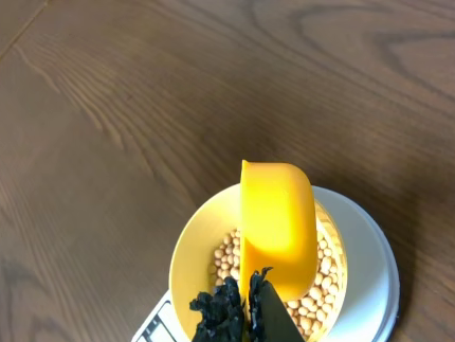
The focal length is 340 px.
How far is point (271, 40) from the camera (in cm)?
40.2
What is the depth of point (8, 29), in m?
0.709
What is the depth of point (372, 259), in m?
0.226
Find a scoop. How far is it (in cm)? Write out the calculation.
Location: (278, 241)
Opposite edges: (241, 231), (315, 231)
Apparent size = 315 - 241 = 74 px
Real size ~ 3.0 cm
Depth = focal length * real size / apparent size = 340 * 3.0 / 74 = 13.8 cm
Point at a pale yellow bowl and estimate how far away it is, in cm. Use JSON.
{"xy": [215, 218], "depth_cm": 25.6}
